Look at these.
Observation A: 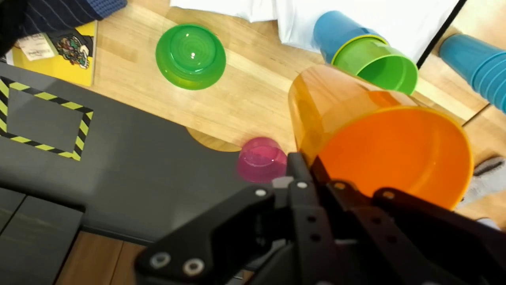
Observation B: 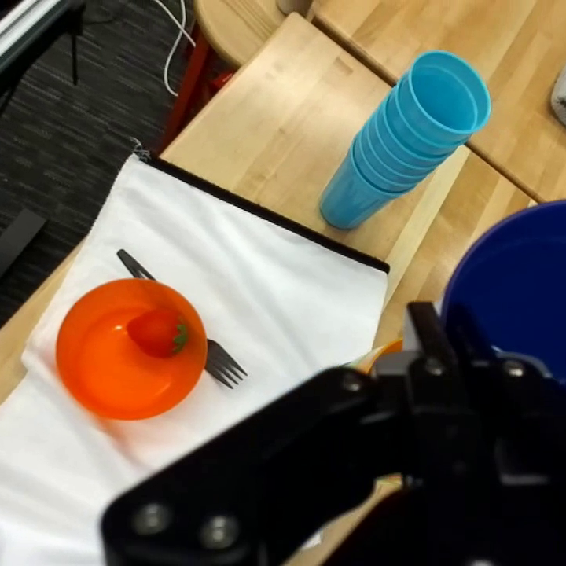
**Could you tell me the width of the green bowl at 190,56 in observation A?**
11.8 cm

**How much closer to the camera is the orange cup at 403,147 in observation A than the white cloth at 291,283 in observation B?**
39.0 cm

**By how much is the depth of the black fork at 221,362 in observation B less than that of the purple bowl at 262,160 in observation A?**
15.7 cm

